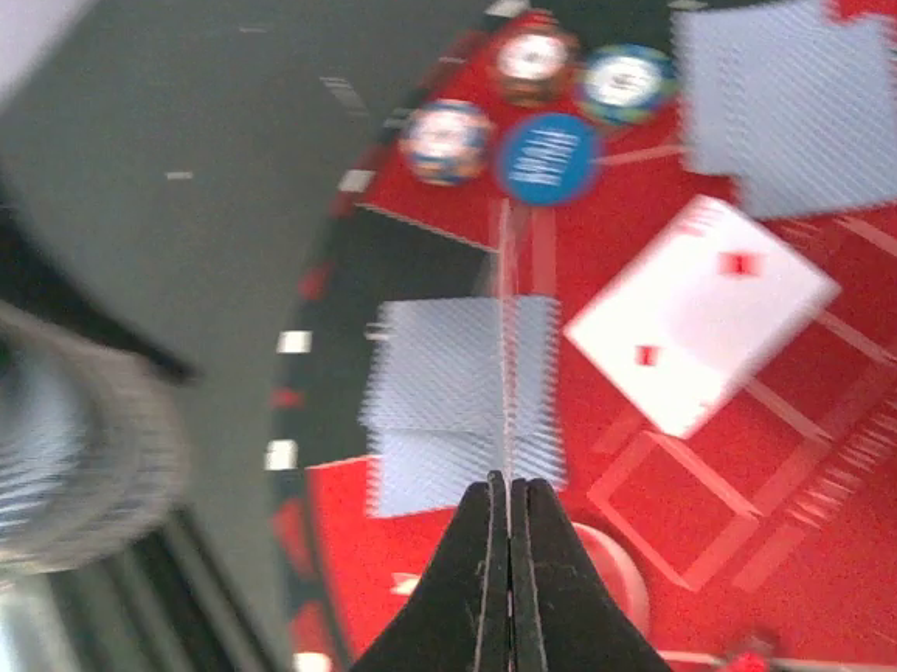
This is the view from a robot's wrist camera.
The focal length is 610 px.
<question>Using pixel coordinates with the origin at the top-left corner, does the blue disc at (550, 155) have a smaller x value than the dealt card at (719, 292)?</question>
<answer>Yes.</answer>
<question>In the camera image, which way does the gripper travel when it goes straight from the blue disc over to the dealt card at (719, 292): left or right?</question>
<answer>Right.</answer>
